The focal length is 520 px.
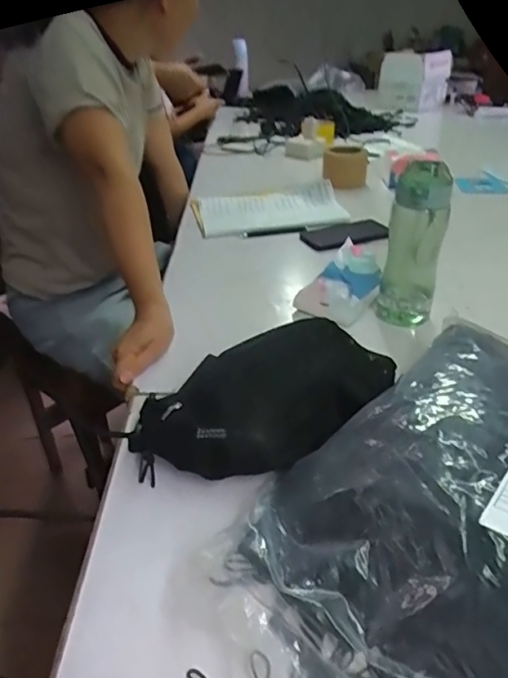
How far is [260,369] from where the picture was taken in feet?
1.631

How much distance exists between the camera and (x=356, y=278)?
0.709 meters

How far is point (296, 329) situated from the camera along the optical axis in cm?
54.3

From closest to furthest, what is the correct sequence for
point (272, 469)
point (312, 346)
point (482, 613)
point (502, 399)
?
point (482, 613)
point (502, 399)
point (272, 469)
point (312, 346)

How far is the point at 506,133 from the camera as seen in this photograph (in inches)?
77.23

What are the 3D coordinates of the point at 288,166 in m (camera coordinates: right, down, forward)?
(0.102, -0.507, 1.524)

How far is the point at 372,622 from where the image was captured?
309 millimetres

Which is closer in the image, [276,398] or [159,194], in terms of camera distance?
[276,398]

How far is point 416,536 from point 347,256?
472 mm

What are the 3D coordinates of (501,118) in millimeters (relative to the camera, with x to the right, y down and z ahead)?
(936, -834, 1959)

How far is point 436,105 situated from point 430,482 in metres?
2.206

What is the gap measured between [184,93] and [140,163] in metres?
0.458

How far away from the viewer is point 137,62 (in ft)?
3.207

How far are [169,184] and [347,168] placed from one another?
16.08 inches

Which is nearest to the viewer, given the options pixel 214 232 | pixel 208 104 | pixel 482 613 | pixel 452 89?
pixel 482 613

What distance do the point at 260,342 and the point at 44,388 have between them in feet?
3.607

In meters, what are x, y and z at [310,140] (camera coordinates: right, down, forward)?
(0.166, -0.580, 1.514)

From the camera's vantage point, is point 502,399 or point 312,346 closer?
point 502,399

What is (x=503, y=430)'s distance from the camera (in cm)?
37.6

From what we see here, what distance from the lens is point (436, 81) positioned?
209.9 centimetres

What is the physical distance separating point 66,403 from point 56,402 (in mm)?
32

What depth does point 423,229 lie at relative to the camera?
679 mm
